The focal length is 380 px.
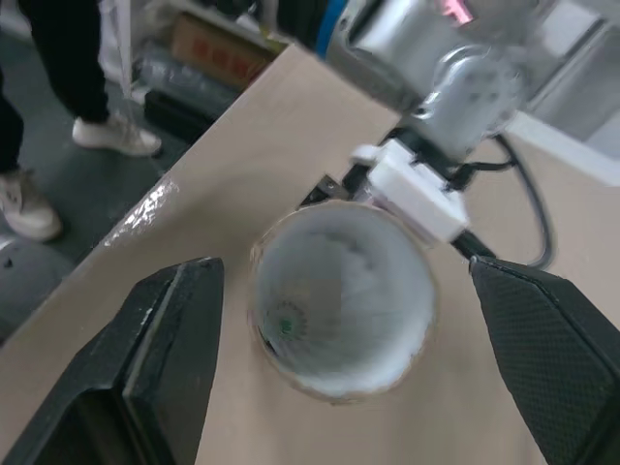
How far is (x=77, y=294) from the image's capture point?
22.0 cm

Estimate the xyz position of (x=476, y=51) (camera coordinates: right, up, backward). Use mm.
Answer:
(85, 94, -195)

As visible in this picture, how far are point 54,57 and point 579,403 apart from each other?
1.143 m

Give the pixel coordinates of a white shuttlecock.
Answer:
(296,315)

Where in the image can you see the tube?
(339,300)

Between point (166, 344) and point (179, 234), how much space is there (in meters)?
0.217

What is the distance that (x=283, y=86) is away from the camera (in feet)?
1.403

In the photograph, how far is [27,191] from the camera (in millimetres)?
894

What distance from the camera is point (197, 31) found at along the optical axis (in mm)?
1035

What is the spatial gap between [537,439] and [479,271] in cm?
4.0

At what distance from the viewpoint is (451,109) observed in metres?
0.201

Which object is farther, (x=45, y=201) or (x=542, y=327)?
(x=45, y=201)

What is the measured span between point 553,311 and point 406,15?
178mm

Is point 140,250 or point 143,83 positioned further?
point 143,83

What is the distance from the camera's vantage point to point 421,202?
16.6 cm

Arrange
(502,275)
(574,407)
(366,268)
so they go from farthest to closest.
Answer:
(366,268) > (502,275) > (574,407)

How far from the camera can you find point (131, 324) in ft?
0.208

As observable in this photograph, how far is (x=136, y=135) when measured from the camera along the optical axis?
1.035 meters

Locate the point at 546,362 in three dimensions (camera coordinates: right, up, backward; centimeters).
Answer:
(4.4, -2.4, -7.1)
